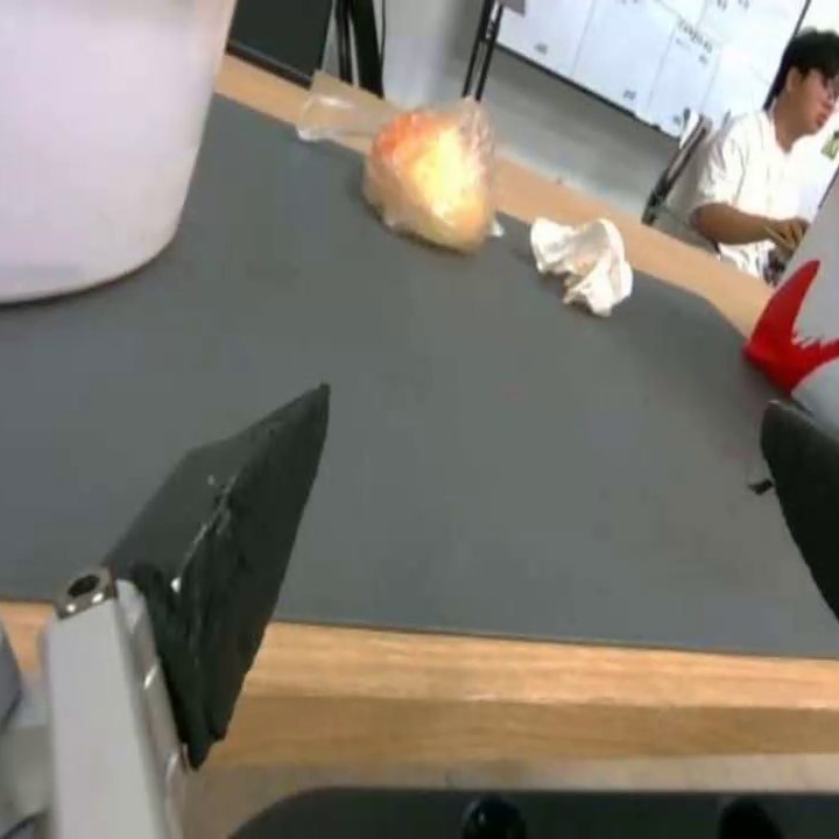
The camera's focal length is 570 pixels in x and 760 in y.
Question: width of the ball seen at (431, 176)?
(A) 7 inches (B) 35 inches (C) 16 inches (D) 3 inches
Answer: (D) 3 inches

Question: depth from camera for the ball seen at (431, 176)
(A) 52 inches (B) 27 inches (C) 14 inches (D) 97 inches
Answer: (C) 14 inches

